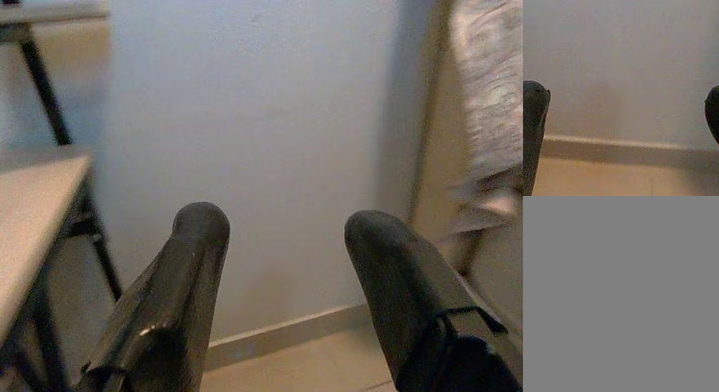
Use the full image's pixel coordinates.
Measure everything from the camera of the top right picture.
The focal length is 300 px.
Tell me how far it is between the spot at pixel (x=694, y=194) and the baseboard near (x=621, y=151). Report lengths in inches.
9.4
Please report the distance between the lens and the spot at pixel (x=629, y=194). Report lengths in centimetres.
87.5
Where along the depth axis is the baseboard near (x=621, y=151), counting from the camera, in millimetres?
958
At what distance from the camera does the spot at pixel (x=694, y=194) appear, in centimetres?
87.5
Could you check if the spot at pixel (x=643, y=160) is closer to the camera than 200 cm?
yes
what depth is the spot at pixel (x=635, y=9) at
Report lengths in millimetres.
656
